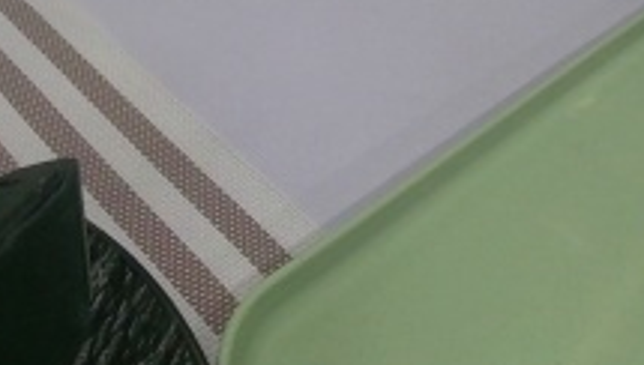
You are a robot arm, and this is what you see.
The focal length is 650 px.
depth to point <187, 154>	21.8 cm
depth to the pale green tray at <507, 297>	19.5 cm
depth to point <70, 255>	8.3 cm
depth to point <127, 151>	21.4 cm
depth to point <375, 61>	27.0 cm
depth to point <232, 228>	19.9 cm
